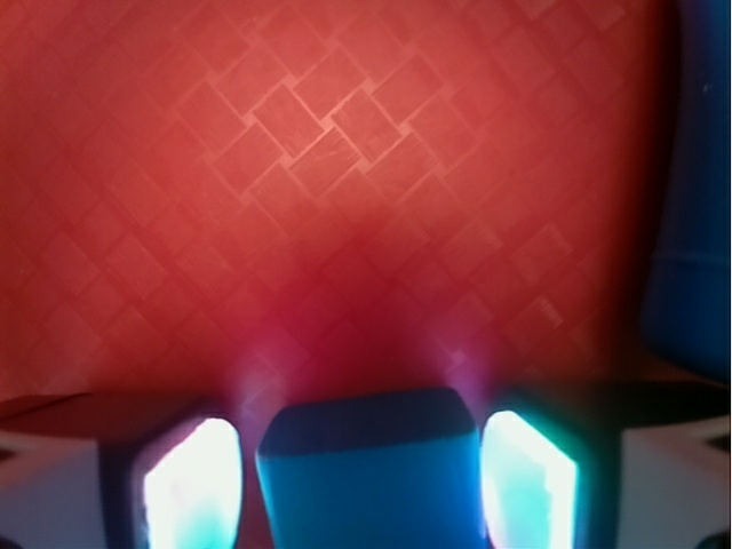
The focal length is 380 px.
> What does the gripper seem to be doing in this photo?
It seems to be gripping or lining up with a blue block-like object between its fingers.
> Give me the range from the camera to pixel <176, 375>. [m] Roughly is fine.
0.07
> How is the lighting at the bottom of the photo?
Uneven, with bright, overexposed glowing patches
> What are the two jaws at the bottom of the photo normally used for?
They are normally used to grasp and hold objects.
